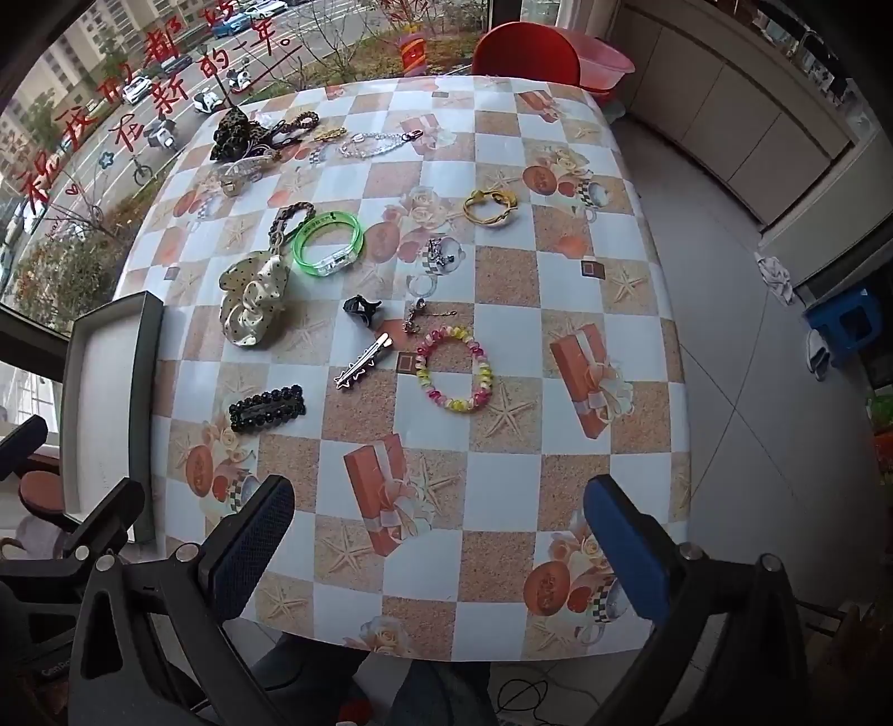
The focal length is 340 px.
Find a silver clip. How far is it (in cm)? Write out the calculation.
Position in the image: (367, 359)
Edges: (336, 388), (390, 337)
Span in pixels = √((390 - 336)² + (388 - 337)²) = 74 px
Real span ≈ 6.6 cm
Depth = focal length · real span / span in pixels = 340 · 6.6 / 74 = 30.3 cm
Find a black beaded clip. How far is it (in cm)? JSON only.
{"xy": [277, 406], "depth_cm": 29.6}
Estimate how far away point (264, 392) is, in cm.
29.6
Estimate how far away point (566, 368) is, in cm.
29.8
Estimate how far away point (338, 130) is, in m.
0.39
